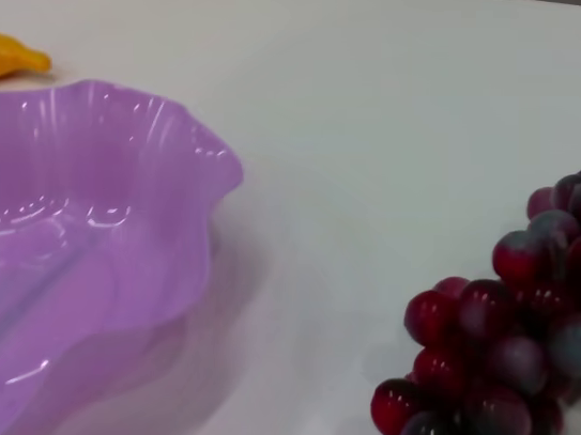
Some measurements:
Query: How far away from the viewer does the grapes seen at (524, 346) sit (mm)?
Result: 195 mm
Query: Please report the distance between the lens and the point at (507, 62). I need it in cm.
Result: 41.3 cm
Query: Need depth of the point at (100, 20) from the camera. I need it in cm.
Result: 56.2 cm
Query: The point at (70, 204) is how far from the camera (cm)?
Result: 33.7 cm
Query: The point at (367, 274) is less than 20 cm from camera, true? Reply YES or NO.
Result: NO
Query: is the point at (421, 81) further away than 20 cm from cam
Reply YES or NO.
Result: YES
